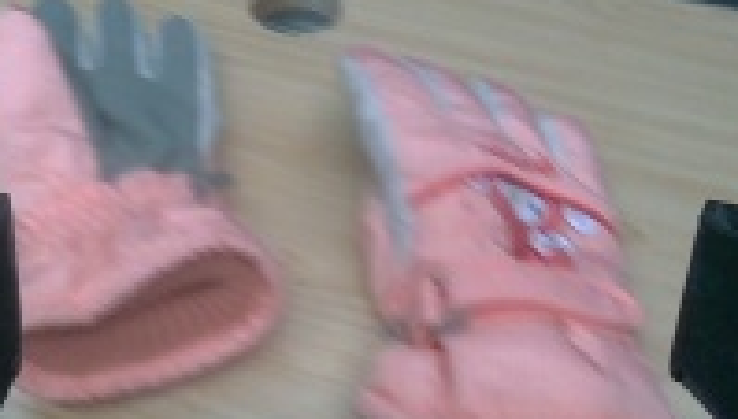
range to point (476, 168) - 0.296 m.
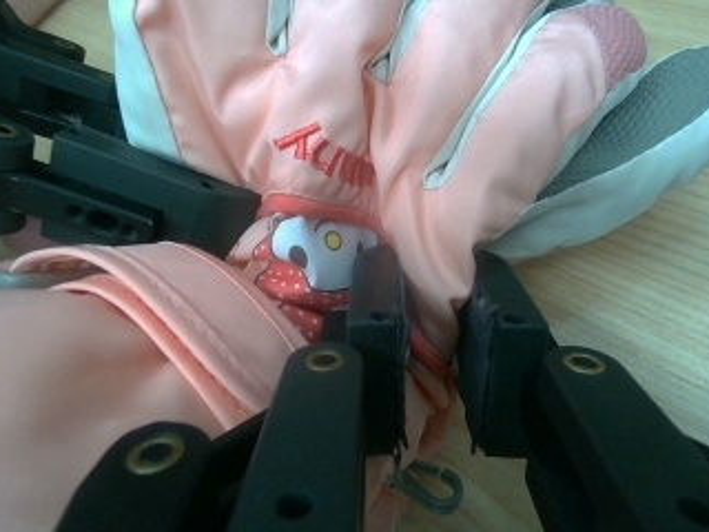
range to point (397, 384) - 0.073 m.
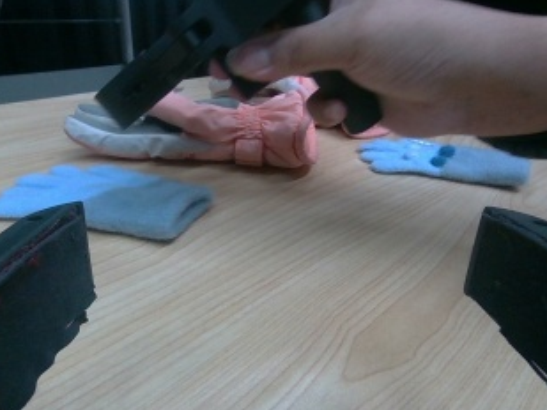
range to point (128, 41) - 1.535 m.
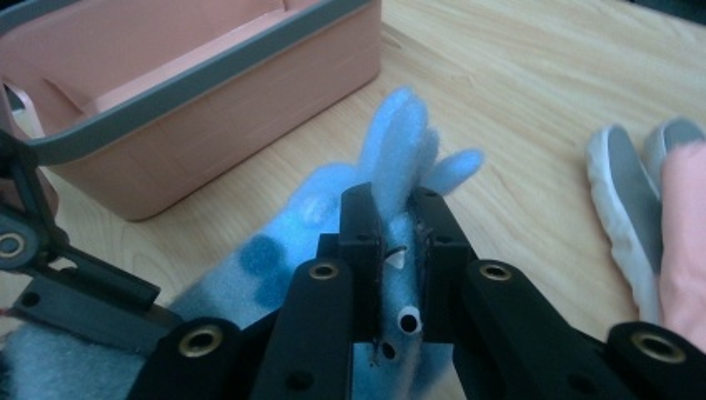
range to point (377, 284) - 0.076 m.
